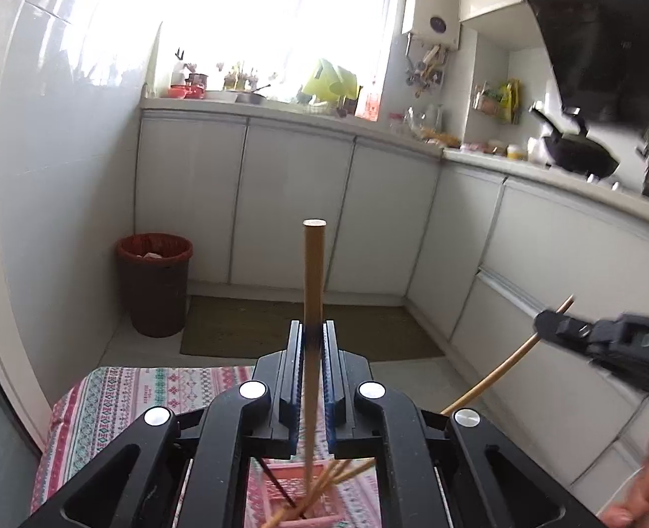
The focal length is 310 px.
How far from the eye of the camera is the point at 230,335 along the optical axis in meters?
1.011

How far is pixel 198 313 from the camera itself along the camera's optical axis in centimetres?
107.5

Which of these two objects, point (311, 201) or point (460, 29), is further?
point (460, 29)

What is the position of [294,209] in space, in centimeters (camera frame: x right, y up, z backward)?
(-10.9, 20.0, -111.6)

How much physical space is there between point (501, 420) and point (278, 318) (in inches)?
35.08

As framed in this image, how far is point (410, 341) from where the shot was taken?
1.187m

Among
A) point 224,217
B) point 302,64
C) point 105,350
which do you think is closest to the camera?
point 105,350

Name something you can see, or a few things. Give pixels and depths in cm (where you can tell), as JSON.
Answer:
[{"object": "pink basket", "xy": [300, 523]}, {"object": "brown bin", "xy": [155, 289], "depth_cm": 83.8}, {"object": "light wooden chopstick", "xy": [315, 279]}, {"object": "patterned cloth", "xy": [126, 408], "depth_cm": 36.6}]

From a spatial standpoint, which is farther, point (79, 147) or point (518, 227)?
point (518, 227)

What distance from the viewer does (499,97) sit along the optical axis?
4.062 ft

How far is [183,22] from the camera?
0.923m

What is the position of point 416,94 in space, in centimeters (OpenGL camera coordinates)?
(54.3, 97.5, -153.1)

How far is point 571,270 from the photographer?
0.598 m

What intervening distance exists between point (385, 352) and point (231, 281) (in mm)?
652

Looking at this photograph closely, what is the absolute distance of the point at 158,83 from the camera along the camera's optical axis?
0.853m

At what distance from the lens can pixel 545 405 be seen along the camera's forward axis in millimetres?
609

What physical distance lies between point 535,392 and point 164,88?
5.328 feet

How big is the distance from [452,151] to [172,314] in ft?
3.898
